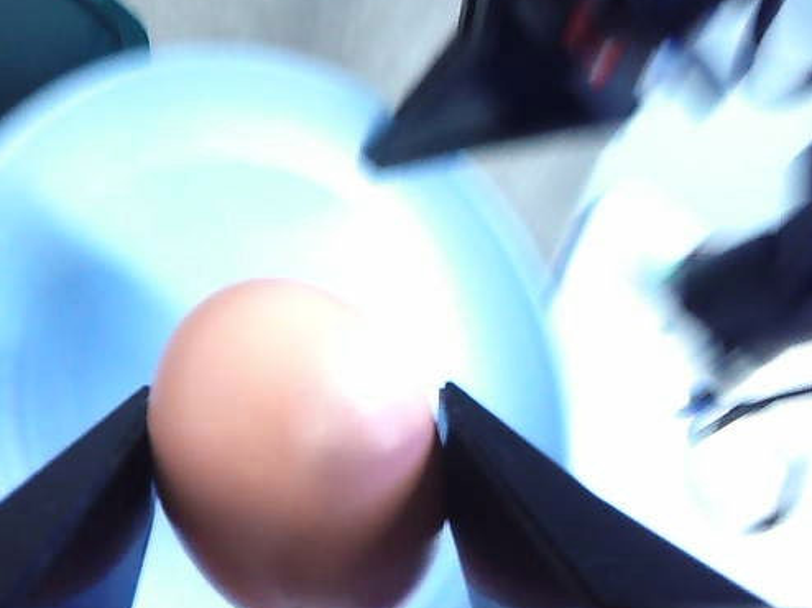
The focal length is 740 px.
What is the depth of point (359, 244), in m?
0.27
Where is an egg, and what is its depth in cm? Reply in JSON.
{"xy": [295, 442], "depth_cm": 9.6}
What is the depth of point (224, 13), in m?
0.35
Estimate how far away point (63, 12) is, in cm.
31.4
